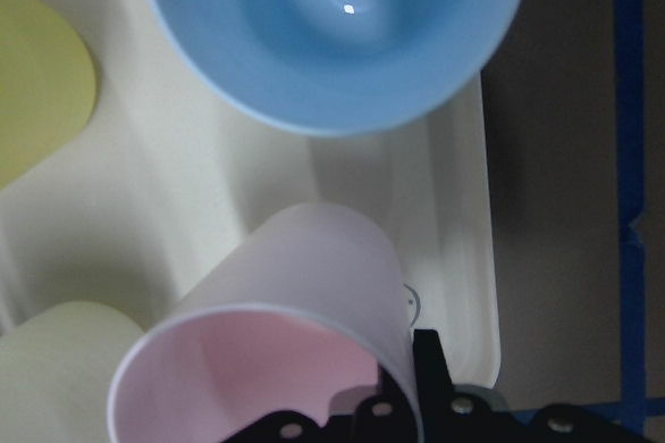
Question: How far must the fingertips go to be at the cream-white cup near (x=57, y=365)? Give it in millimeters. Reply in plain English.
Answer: The cream-white cup near (x=57, y=365) sits 123 millimeters from the gripper's fingertips.

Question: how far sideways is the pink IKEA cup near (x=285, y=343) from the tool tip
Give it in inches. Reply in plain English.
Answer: To line the gripper up with the pink IKEA cup near (x=285, y=343), it needs to move 1.6 inches to the left.

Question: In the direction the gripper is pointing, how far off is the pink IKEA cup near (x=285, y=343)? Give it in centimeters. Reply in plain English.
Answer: The gripper's remaining advance to be level with the pink IKEA cup near (x=285, y=343) is 2.8 centimeters.

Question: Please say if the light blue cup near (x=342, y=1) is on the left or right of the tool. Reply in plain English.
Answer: The lateral correction needed for the light blue cup near (x=342, y=1) is to the left.

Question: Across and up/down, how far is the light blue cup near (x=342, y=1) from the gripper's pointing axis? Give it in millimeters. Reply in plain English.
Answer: The alignment correction needed for the light blue cup near (x=342, y=1) in the gripper frame is 21 millimeters to the left and 114 millimeters up.

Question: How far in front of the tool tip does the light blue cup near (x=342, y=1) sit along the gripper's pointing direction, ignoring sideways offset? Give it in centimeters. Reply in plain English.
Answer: The gripper's remaining advance to be level with the light blue cup near (x=342, y=1) is 3.8 centimeters.

